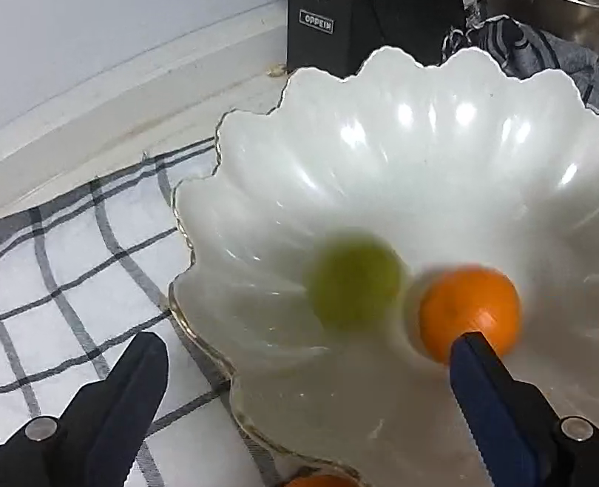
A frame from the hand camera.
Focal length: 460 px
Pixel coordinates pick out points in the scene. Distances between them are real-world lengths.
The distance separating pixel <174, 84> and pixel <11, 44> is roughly 15.2 centimeters.
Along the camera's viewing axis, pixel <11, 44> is 28.2 centimeters out.
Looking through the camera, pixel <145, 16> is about 33.8 centimeters away.
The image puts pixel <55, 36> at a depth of 30.2 centimeters.
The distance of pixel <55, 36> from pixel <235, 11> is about 16.8 centimeters.
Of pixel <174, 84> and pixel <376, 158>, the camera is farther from pixel <174, 84>.
